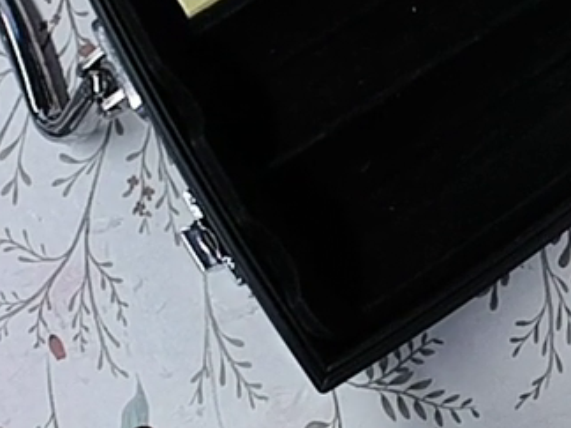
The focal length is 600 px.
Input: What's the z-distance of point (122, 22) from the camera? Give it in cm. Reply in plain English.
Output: Depth: 15.2 cm.
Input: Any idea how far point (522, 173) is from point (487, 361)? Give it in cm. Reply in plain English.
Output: 5.6 cm or so.
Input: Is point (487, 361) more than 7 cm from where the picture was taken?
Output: Yes.
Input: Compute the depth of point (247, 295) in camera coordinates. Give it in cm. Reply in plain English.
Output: 17.5 cm from the camera.
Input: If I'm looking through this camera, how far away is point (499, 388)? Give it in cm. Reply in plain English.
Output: I'd estimate 16.3 cm.
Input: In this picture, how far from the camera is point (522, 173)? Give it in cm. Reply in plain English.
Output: It's about 15.5 cm away.
